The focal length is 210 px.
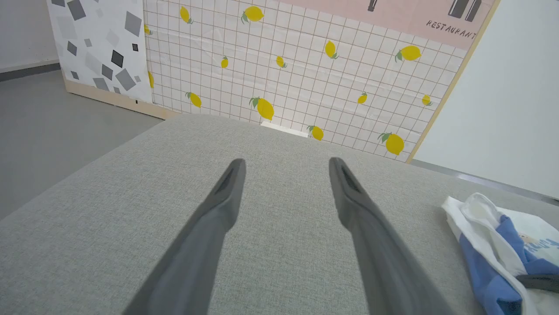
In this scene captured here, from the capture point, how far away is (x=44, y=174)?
72.8 cm

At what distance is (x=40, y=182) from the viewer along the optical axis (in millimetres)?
699

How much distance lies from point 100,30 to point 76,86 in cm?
41.9

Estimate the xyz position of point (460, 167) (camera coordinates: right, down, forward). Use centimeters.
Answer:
(98.8, 9.9, 112.9)

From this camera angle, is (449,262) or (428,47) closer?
(449,262)

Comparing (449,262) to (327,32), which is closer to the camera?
(449,262)

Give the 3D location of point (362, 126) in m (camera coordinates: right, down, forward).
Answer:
(0.371, -0.104, 0.945)

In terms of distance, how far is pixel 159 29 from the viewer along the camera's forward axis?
0.917 m

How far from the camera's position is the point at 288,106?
975mm

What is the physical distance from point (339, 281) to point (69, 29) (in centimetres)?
152.1

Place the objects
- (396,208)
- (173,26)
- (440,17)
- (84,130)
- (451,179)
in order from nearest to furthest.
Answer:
(396,208), (451,179), (440,17), (173,26), (84,130)

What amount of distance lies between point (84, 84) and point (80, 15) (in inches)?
14.45

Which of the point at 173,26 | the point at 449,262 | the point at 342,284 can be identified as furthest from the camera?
the point at 173,26

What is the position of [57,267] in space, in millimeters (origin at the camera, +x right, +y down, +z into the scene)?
(-191, 103, 174)

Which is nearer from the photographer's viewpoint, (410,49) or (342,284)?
(342,284)

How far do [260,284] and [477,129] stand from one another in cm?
131.4

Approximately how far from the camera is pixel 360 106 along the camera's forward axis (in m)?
0.908

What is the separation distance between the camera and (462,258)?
0.820 feet

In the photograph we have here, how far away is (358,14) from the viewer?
29.70 inches

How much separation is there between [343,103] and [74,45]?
1357mm

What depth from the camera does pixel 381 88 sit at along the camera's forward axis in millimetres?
855

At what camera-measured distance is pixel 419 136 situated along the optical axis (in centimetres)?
90.9

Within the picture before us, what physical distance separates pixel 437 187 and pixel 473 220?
0.432 ft
